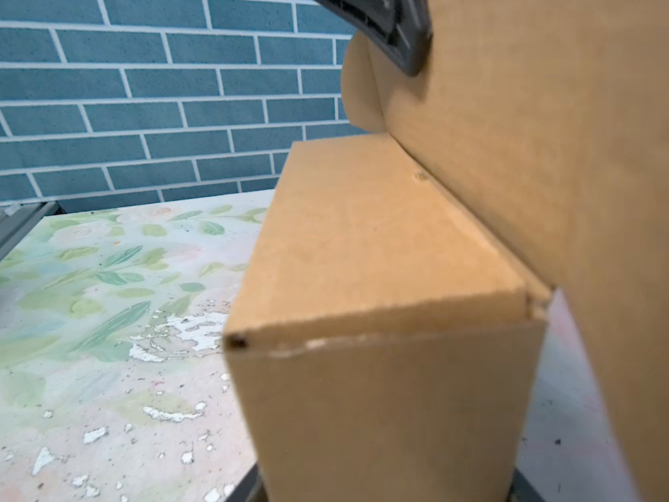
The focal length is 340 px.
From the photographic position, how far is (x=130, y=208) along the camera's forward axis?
1.817 ft

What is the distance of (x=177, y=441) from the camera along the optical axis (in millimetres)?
212

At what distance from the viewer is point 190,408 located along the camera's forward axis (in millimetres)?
232

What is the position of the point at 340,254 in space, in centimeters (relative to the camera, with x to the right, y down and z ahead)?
(0.2, 0.1, 6.4)

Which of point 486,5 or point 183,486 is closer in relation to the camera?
point 486,5

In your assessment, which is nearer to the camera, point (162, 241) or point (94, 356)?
point (94, 356)

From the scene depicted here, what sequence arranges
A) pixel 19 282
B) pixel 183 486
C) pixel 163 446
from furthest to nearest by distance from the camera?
1. pixel 19 282
2. pixel 163 446
3. pixel 183 486

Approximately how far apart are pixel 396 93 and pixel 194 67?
1.698 ft

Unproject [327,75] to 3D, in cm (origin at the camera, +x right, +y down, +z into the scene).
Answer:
(-0.6, -28.2, 61.8)

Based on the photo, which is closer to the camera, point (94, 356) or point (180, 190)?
point (94, 356)

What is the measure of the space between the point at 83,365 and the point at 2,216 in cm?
39.5

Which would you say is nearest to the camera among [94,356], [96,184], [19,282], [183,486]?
[183,486]

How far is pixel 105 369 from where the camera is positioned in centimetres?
26.9

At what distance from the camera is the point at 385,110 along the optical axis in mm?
169

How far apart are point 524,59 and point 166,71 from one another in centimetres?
60.8

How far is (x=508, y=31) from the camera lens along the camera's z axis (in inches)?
2.34

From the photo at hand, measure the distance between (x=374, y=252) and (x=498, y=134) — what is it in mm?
35

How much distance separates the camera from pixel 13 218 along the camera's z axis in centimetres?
52.8

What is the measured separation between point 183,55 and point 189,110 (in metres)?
0.070

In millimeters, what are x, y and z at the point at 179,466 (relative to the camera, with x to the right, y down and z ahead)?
(-88, 116, 199)

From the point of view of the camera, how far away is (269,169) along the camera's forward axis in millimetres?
655

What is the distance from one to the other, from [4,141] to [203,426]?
0.543 meters

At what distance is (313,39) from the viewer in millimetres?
589
